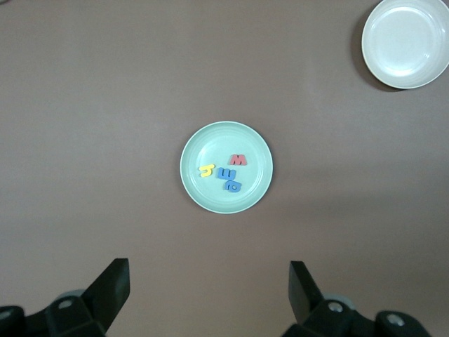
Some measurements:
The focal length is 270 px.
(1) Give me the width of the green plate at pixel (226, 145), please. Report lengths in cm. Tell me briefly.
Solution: Looks like 20 cm.
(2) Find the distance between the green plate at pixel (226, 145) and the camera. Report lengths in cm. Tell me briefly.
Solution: Maybe 60 cm.
